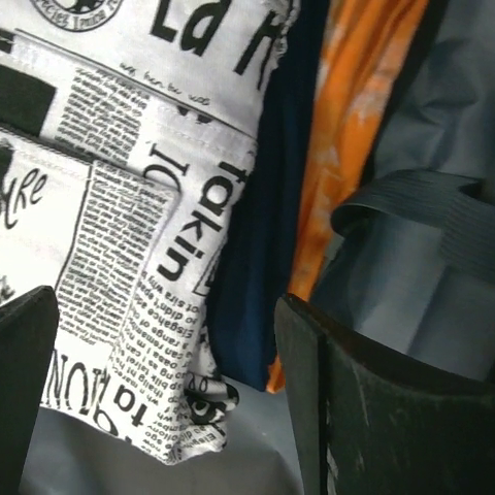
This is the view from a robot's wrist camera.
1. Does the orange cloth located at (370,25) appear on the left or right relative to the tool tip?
right
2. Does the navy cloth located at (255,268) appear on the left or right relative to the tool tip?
right
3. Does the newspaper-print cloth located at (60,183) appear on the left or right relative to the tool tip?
left
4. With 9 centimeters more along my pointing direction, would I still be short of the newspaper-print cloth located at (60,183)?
nope
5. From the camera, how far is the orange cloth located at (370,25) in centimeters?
about 18.5 centimeters
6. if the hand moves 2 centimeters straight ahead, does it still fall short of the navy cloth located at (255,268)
yep
